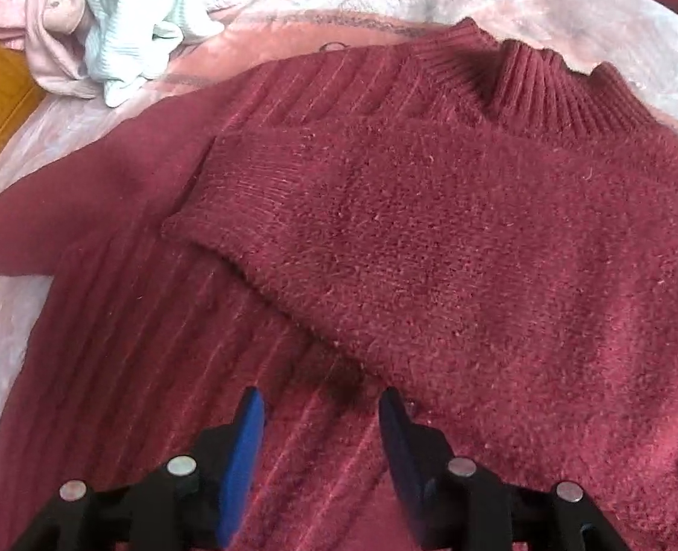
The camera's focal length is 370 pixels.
Behind the spot at pixel (374, 431), at a greater camera distance, sits the spot at pixel (329, 82), by 8.2cm.
Between the spot at pixel (249, 303) and the spot at pixel (449, 468), the one that lies farther from the camera is the spot at pixel (249, 303).
The camera sees the spot at pixel (203, 177) at a depth of 19.5cm.
The distance between the lens and the spot at pixel (297, 134) is 19.2cm.
